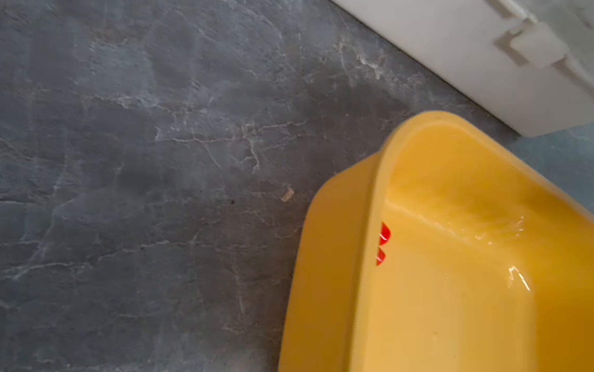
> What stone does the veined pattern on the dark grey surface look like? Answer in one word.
Marble
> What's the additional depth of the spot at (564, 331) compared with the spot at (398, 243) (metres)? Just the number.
0.047
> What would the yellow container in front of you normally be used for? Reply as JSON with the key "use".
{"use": "holding or storing things"}
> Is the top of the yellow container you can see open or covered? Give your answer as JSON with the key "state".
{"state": "open"}
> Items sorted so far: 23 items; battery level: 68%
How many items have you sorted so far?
23 items
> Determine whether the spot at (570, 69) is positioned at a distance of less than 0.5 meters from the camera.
Yep
